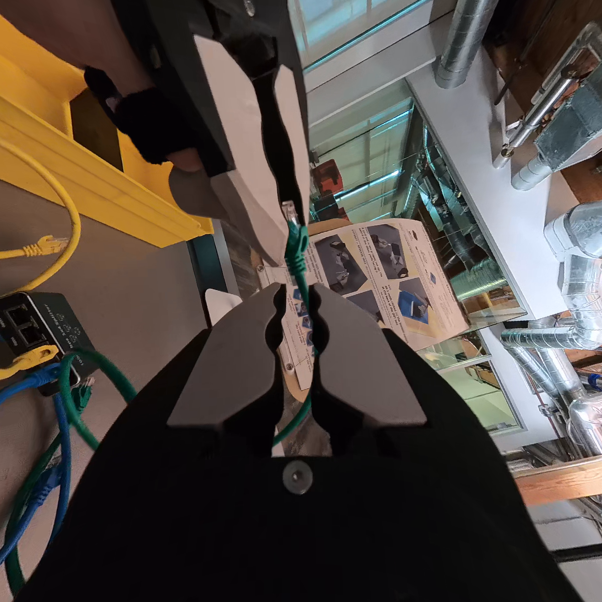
Measured from the camera, the black switch near (x=39, y=325) is 20.0cm away.
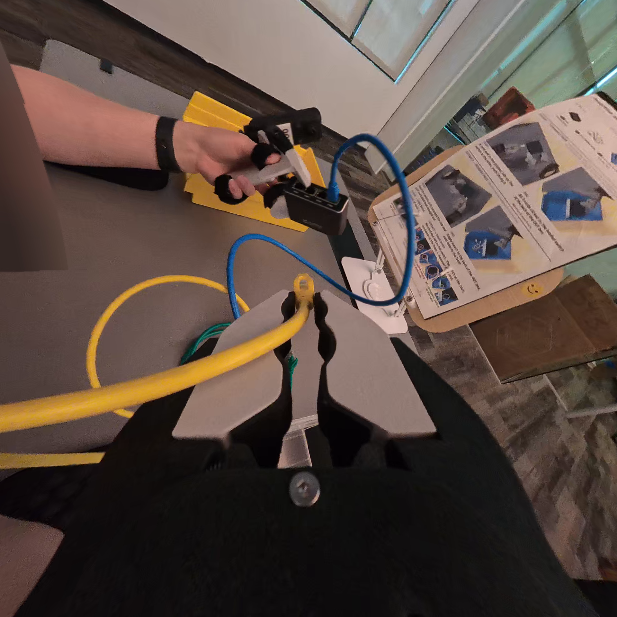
Measured from the camera, point (x=220, y=309) is 43.2cm away.
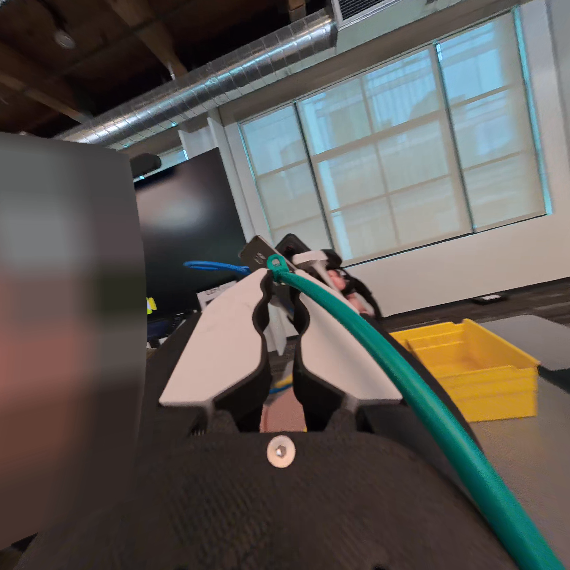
Measured from the camera, point (x=384, y=252) is 290.5cm away.
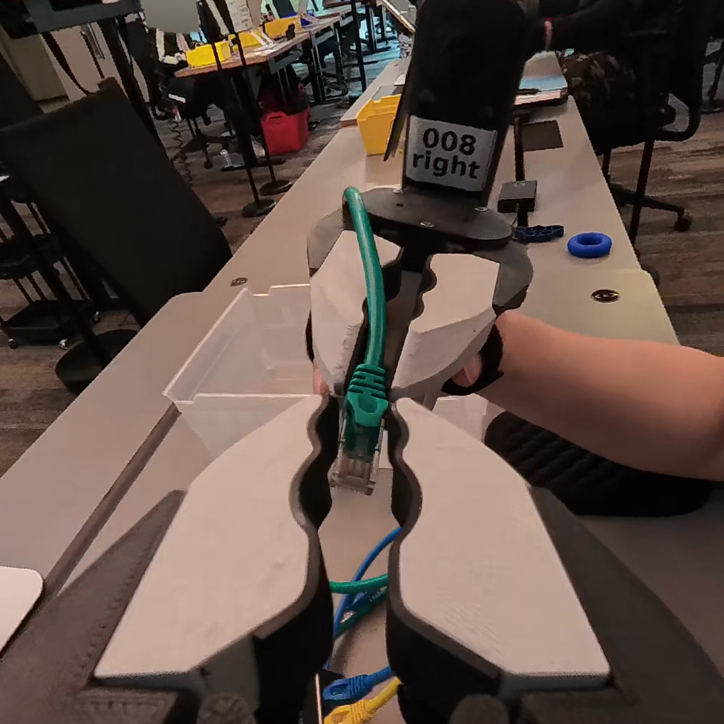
Measured from the camera, point (x=247, y=401) is 45.4cm away.
